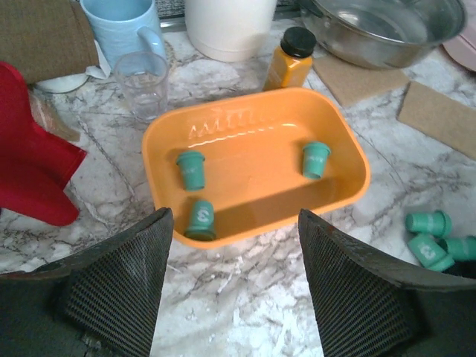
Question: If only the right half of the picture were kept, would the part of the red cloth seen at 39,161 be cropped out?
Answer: Yes.

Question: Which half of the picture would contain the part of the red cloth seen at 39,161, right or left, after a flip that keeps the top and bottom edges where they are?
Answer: Right.

